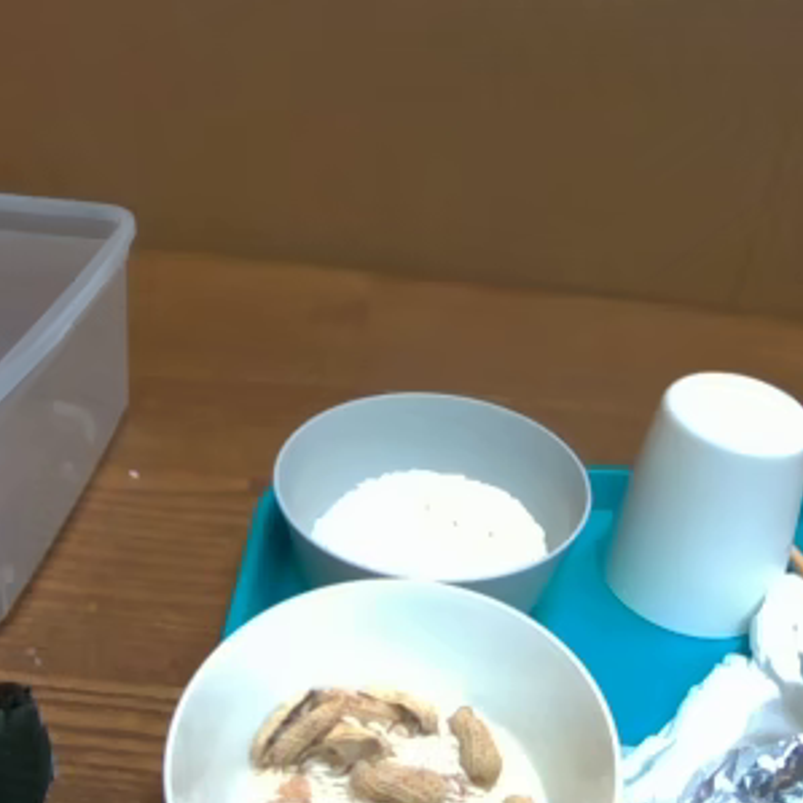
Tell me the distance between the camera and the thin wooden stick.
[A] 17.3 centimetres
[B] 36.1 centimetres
[B]
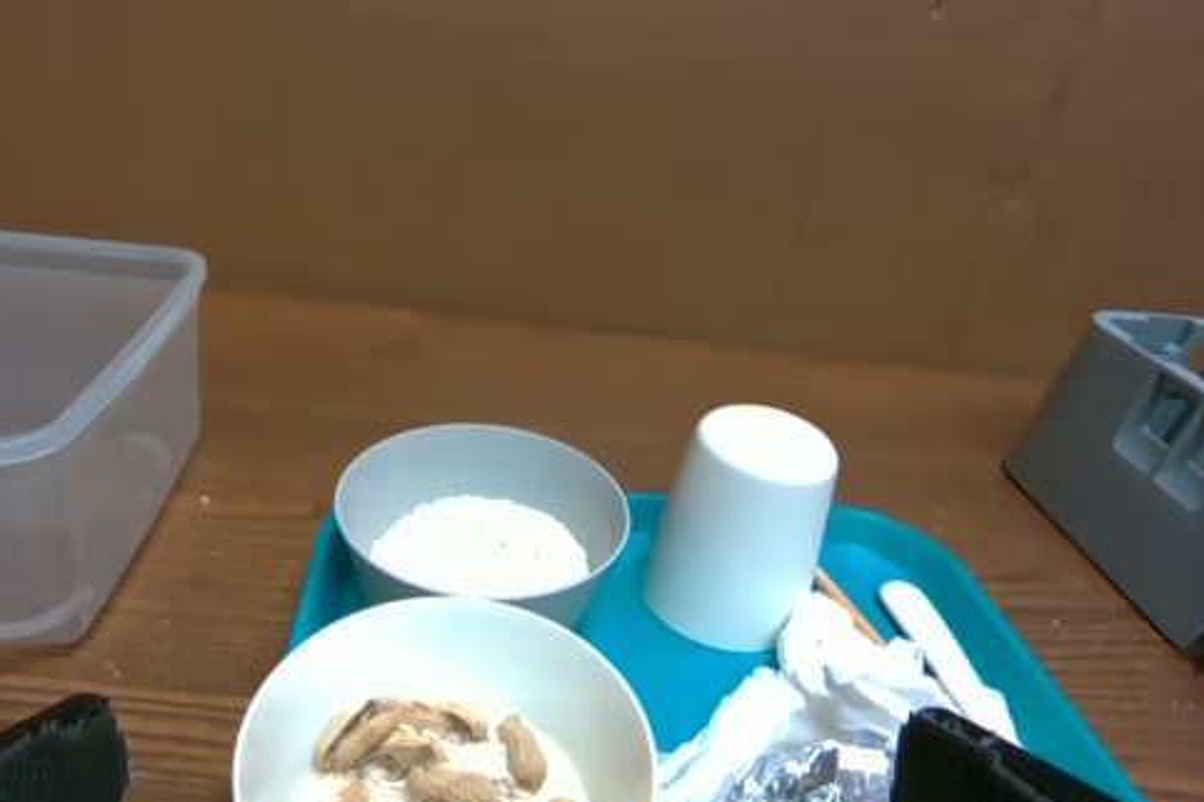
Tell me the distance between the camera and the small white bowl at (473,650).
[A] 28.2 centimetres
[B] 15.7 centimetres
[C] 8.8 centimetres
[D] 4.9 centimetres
[A]
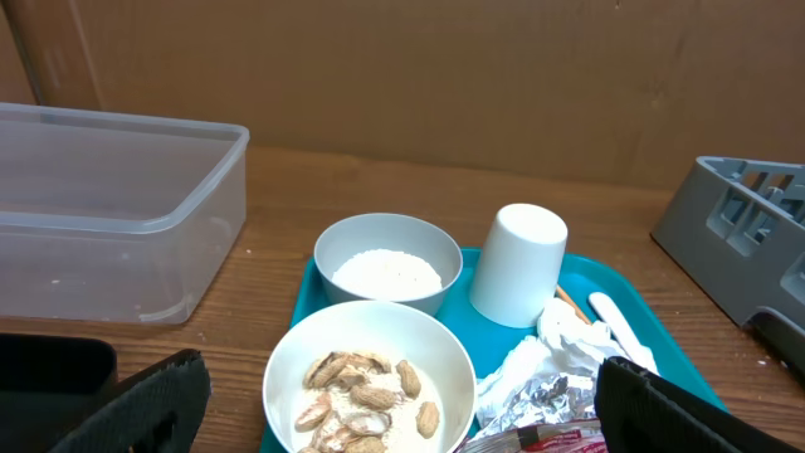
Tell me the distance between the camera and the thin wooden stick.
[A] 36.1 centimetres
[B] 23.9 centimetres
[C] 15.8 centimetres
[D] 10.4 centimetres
[A]
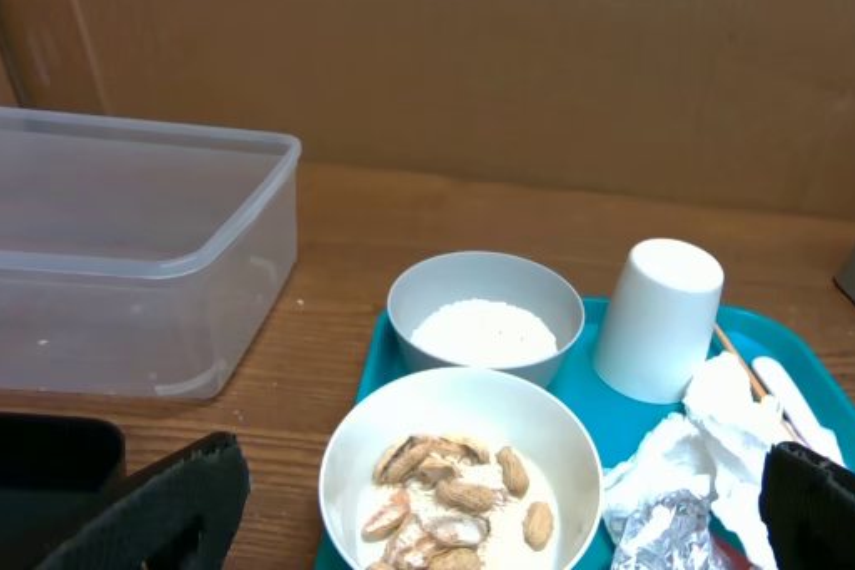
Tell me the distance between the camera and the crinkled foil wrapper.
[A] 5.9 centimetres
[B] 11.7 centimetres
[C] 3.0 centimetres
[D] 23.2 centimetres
[D]
